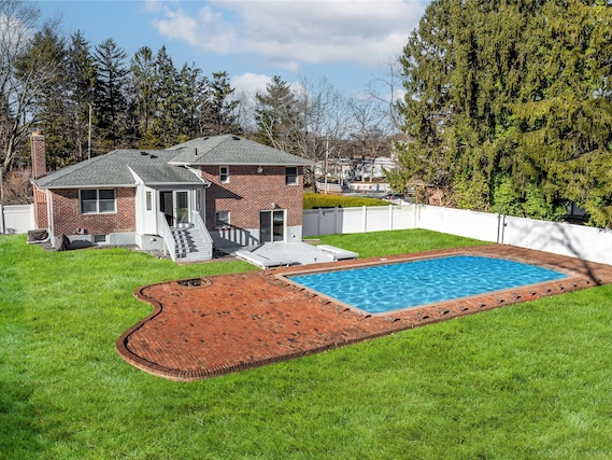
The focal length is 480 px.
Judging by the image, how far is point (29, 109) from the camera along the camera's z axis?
4611 cm

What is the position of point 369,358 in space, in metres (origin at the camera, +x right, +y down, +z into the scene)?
(1.42, 2.87, 10.86)

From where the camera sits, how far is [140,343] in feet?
36.9

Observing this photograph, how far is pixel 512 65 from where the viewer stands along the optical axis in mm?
27114

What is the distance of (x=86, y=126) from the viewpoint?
2009 inches

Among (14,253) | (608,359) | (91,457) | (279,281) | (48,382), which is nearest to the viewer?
(91,457)

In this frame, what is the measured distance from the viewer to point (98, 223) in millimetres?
22561

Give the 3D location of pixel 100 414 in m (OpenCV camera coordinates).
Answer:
(-3.49, 3.13, 8.12)

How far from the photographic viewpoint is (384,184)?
72734mm

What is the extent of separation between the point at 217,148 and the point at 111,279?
9776mm

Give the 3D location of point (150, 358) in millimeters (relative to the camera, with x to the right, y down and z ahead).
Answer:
(-3400, 2790, 10432)

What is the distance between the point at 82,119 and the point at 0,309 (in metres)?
42.8

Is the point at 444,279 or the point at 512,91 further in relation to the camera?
the point at 512,91

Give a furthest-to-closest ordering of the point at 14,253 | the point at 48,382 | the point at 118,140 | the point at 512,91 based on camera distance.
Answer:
the point at 118,140
the point at 512,91
the point at 14,253
the point at 48,382

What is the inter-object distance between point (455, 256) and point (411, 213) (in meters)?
8.64

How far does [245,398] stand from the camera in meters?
8.86

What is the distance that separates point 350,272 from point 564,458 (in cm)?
1288

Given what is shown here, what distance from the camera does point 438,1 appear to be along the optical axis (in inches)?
1209

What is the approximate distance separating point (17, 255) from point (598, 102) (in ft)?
85.0

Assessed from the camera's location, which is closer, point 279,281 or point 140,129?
point 279,281

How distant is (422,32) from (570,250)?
16.8 metres

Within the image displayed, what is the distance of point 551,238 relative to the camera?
24.2 metres

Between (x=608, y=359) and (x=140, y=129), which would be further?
(x=140, y=129)
